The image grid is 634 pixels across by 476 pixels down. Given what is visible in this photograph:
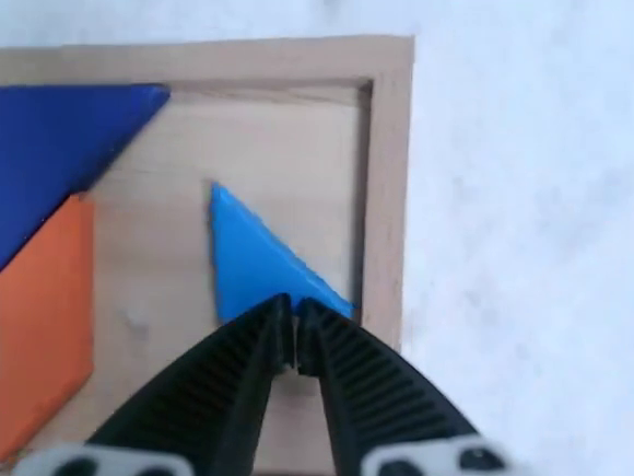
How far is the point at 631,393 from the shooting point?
127mm

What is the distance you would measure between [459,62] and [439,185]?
0.102ft

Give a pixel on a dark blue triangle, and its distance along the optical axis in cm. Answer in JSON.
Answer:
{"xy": [56, 144], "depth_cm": 13.4}

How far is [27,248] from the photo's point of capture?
0.444ft

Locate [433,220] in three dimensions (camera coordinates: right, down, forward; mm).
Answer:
(31, -5, 130)

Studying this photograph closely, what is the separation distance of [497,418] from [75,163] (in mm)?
131

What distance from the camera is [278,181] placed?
0.436ft

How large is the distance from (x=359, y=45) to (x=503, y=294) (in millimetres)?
74

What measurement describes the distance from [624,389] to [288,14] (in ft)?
0.42

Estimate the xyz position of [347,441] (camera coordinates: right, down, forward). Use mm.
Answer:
(5, 34, 83)

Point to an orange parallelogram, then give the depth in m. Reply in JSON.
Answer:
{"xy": [38, 326], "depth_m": 0.137}

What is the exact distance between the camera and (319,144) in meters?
0.13

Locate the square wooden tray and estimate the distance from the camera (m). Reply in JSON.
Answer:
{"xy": [388, 195], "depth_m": 0.127}

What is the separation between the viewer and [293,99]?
131 mm

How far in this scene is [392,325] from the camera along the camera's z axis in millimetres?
129

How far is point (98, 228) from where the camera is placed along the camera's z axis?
0.453ft

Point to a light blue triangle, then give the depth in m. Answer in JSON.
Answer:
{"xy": [253, 255], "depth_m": 0.132}

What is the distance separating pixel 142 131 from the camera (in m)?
0.14
